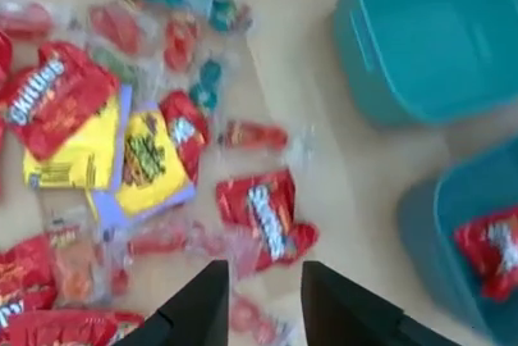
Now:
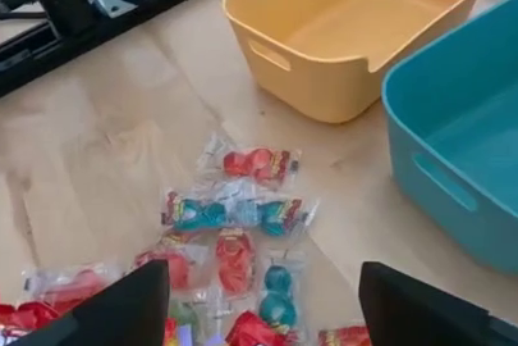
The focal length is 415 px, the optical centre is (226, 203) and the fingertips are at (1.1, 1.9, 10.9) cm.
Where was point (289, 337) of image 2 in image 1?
[208, 119]
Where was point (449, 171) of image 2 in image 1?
[369, 37]
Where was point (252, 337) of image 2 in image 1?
[179, 111]
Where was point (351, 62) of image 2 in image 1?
out of view
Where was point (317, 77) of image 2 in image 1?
out of view
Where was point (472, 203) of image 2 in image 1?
[371, 66]
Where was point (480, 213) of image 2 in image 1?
[372, 75]
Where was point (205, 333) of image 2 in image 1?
[142, 97]
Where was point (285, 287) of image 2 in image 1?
[214, 79]
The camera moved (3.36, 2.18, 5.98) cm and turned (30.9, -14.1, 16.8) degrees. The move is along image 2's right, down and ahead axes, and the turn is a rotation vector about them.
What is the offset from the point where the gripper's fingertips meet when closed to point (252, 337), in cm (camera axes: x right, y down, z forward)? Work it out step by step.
Same point in image 1: (179, 111)
Lens distortion: small
With the camera's turn undone = (179, 111) rotated by (-30.9, 14.1, -16.8) degrees = (292, 342)
Shift in x = 292 - 252 = 40 px
Pixels from centre = 292 - 226 = 66 px
Depth = (focal length * move right - pixels from centre * move ahead) / shift = (415 * 3.36 - 66 * 5.98) / 40 = (1394.4 - 394.68) / 40 = 999.72 / 40 = 25.0 cm
Right of the camera = (x - centre x) * depth / focal length = (252 - 226) * 25.0 / 415 = 1.6 cm
Down from the camera = (y - centre y) * depth / focal length = (337 - 203) * 25.0 / 415 = 8.1 cm
Offset = (right, down, depth) - fingertips = (1.6, 8.1, 25.0) - (1.1, 1.9, 10.9) = (0.5, 6.2, 14.1) cm
Between the fingers? no
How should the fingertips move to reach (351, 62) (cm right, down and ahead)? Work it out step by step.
Same point in image 1: out of view, so can't triangulate
Depth by eye ~ 27.3 cm
Right of the camera = (x - centre x) * depth / focal length = (351 - 226) * 27.3 / 415 = 8.2 cm
Down from the camera = (y - centre y) * depth / focal length = (62 - 203) * 27.3 / 415 = -9.3 cm
Offset = (right, down, depth) - fingertips = (8.2, -9.3, 27.3) - (1.1, 1.9, 10.9) = (7.1, -11.2, 16.4) cm
Between the fingers? no
